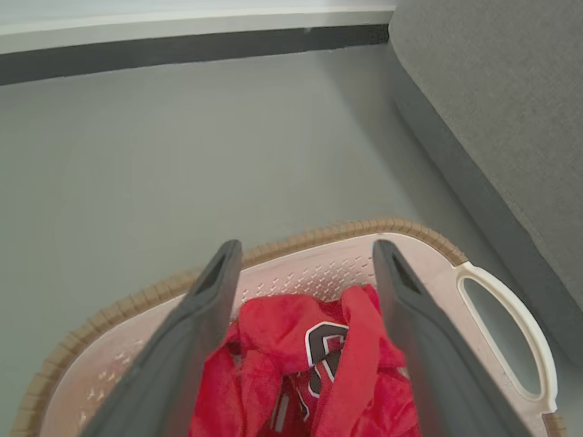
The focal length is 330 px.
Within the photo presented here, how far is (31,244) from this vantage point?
1.098 feet

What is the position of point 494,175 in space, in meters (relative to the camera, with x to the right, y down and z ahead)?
(0.222, -0.047, 0.349)

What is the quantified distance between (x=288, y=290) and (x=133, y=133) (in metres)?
0.286

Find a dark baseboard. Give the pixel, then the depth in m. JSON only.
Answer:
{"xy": [140, 52], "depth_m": 0.436}

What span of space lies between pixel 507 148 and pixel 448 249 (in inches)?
6.08

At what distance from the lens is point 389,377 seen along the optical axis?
25.1 centimetres

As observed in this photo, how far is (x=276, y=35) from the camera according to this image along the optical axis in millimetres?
497

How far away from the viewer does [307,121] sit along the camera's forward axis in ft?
1.616

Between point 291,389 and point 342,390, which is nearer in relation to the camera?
point 342,390

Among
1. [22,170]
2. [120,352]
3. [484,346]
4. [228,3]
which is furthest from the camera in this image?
[228,3]

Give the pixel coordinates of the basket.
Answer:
(386, 224)

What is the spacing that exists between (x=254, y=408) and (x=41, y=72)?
45.4 cm

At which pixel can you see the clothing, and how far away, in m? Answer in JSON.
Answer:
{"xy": [304, 361], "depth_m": 0.241}

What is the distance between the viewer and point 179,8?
16.43 inches

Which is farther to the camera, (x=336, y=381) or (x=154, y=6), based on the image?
(x=154, y=6)

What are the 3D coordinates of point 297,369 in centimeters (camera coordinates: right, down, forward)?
(0.5, 11.7, 24.6)

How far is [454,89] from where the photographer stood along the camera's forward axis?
36.4cm

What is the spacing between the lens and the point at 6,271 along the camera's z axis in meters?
0.317

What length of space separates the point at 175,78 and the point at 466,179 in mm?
407

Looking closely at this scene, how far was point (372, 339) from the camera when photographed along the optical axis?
237mm
